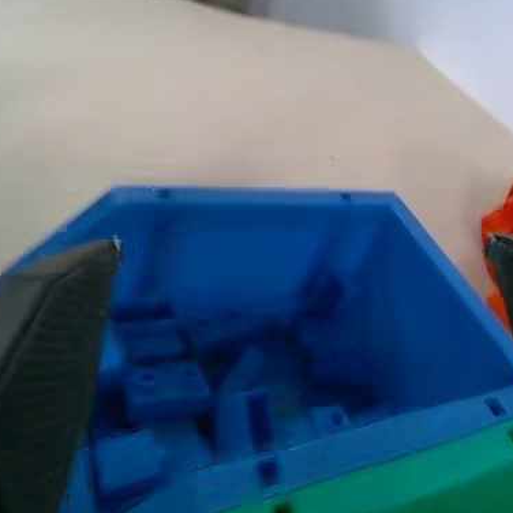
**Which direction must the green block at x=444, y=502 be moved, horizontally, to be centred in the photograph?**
Left

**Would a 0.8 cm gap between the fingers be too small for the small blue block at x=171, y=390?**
Yep

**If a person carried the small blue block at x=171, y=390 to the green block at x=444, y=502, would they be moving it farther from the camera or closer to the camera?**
Closer

